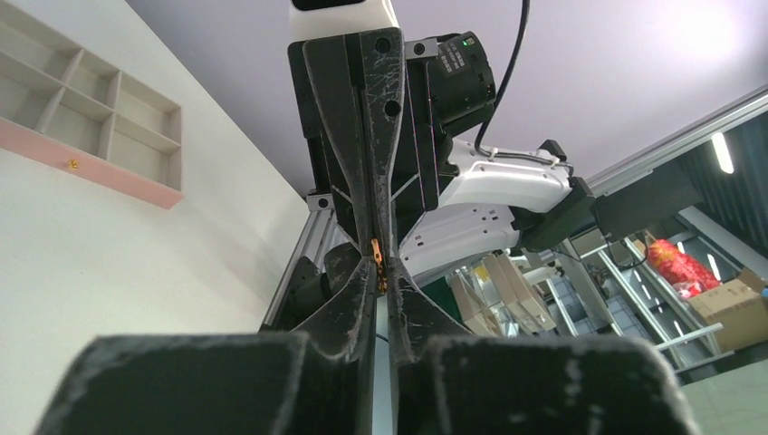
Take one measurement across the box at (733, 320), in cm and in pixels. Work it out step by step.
Actual size ≈ 46.8 cm
Opposite edges: (719, 286), (745, 346)
Size in the image = √((745 − 719)² + (346 − 286)²) = 65 px
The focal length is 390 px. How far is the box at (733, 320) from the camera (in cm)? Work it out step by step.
Depth = focal length × actual size ÷ size in the image = 390 × 46.8 ÷ 65 = 280.8 cm
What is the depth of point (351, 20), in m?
0.201
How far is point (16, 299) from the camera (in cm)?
30.1
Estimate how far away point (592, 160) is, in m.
0.781
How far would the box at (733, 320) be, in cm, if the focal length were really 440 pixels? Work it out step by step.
Depth = focal length × actual size ÷ size in the image = 440 × 46.8 ÷ 65 = 316.8 cm
